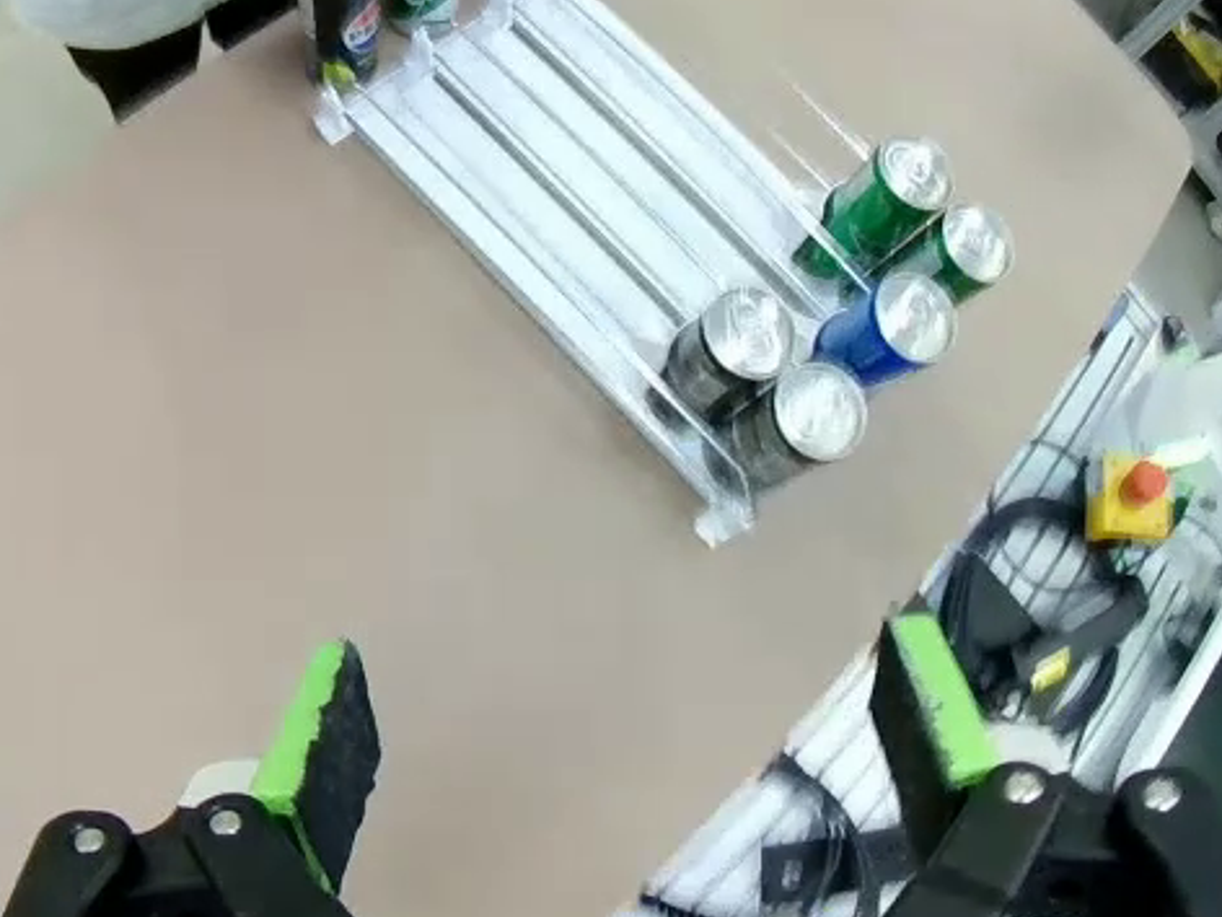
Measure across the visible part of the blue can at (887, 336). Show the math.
Actual size ≈ 4.6 cm
Endpoints: (862, 301), (912, 369)
Size in pixels = √((912 − 862)² + (369 − 301)²) = 84 px
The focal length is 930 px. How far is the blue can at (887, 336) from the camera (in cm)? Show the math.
Distance from the camera = focal length × actual size ÷ size in pixels = 930 × 4.6 ÷ 84 = 50.9 cm
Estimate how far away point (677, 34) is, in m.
0.675
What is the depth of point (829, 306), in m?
0.623
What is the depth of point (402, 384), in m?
0.561
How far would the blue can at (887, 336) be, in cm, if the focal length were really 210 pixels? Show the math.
Distance from the camera = focal length × actual size ÷ size in pixels = 210 × 4.6 ÷ 84 = 11.5 cm
